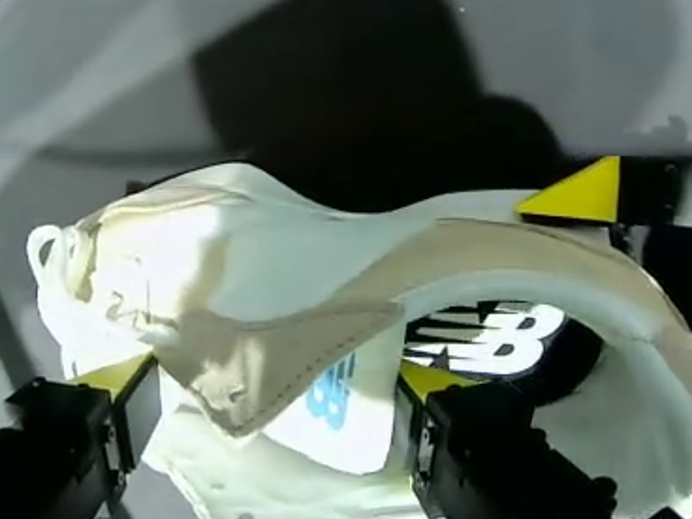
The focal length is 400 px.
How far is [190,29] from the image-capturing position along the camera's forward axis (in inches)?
6.41

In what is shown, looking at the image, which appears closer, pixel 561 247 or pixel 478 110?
pixel 561 247

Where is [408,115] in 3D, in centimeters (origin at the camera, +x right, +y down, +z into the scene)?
(2.7, -5.8, 15.5)

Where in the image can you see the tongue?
(328, 395)

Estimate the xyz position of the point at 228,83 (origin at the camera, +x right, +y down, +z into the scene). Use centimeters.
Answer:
(-5.4, -8.2, 16.8)

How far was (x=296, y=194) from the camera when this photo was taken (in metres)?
0.171

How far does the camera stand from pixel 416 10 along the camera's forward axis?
140 mm

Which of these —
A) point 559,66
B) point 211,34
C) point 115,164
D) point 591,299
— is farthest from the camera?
point 115,164

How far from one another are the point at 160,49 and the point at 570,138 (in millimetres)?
201

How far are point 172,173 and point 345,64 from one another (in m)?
0.104

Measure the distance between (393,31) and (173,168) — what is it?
0.416 ft

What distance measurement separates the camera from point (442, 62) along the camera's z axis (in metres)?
0.145

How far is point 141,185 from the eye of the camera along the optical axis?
194 mm

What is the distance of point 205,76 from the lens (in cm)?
16.9

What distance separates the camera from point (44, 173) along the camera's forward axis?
214 mm

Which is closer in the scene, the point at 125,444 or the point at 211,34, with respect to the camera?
the point at 125,444

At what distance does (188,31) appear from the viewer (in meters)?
0.163

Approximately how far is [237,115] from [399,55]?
0.079m
